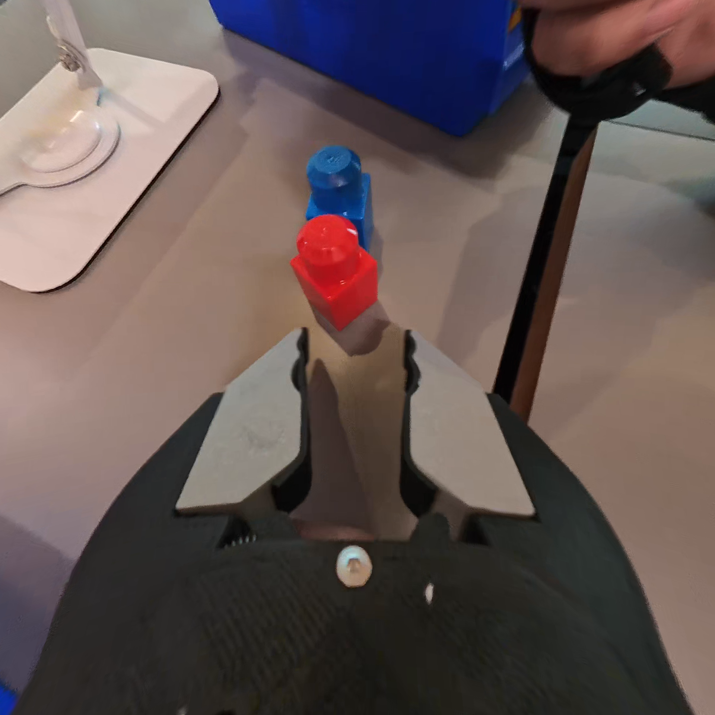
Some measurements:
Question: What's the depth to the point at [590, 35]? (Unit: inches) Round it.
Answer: 4

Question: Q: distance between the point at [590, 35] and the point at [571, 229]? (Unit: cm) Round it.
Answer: 11

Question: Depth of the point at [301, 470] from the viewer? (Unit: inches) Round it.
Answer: 3

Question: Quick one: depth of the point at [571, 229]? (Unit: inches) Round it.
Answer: 8

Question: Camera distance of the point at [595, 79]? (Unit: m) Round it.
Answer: 0.12

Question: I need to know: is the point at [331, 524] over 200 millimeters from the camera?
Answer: no

